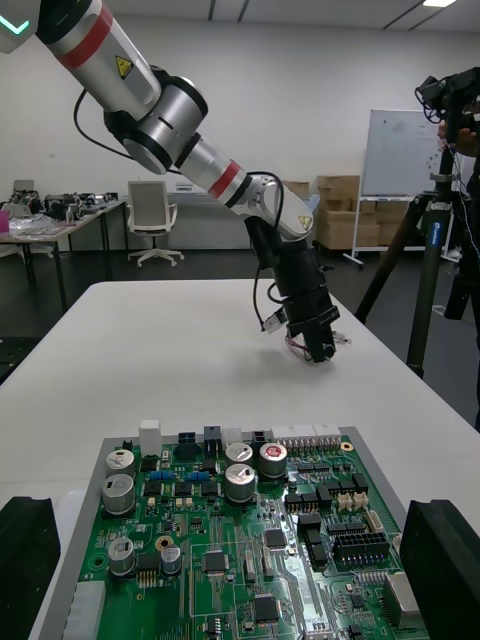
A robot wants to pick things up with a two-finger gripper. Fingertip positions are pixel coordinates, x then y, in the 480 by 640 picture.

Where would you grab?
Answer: [[212, 465], [296, 482]]

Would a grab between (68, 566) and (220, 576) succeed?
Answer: Yes

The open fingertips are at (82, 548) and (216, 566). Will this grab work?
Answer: Yes

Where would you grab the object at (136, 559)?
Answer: [[125, 531], [163, 601]]

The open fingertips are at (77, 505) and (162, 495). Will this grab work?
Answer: Yes

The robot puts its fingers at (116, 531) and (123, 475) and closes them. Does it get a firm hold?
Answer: No

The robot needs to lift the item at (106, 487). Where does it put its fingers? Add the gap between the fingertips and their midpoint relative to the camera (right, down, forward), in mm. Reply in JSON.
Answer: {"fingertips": [[83, 510], [154, 492]], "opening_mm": 40, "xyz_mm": [-67, 105, 228]}

